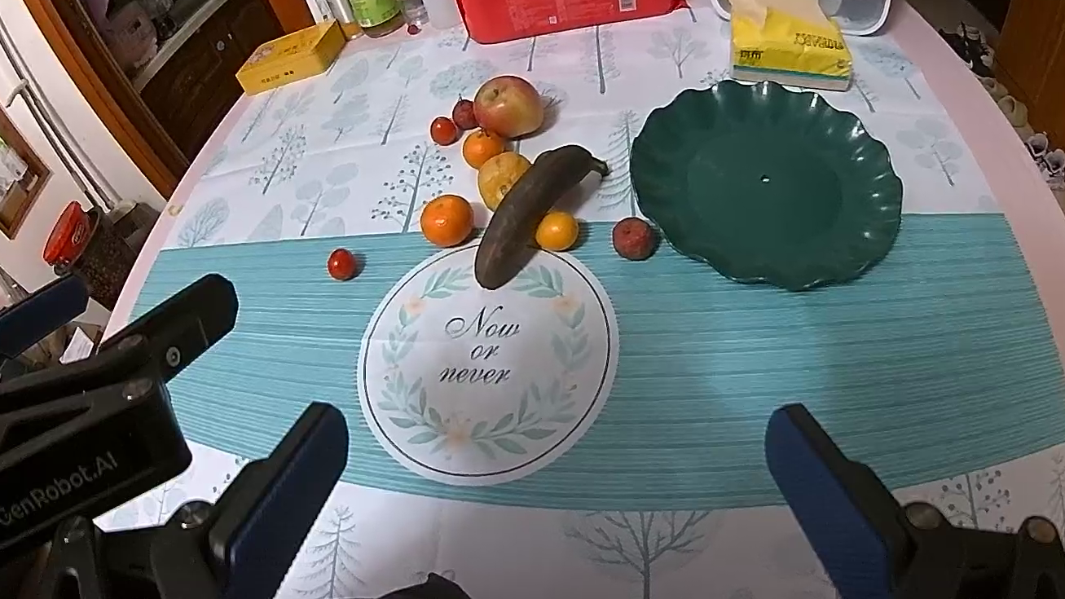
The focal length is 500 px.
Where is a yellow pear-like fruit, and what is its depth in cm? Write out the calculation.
Location: (504, 180)
Endpoints: (480, 197), (518, 152)
Apparent size = sqrt((518 - 480)^2 + (197 - 152)^2) = 59 px
Actual size ≈ 4.9 cm
Distance from the camera = focal length * actual size / apparent size = 500 * 4.9 / 59 = 41.5 cm
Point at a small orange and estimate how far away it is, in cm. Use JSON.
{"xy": [557, 231], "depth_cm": 38.9}
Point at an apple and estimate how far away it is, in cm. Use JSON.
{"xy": [508, 107], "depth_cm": 45.5}
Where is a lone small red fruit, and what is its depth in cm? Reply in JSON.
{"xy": [341, 264], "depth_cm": 41.6}
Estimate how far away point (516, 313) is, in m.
0.379
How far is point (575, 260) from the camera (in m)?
0.398
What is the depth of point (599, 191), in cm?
43.7
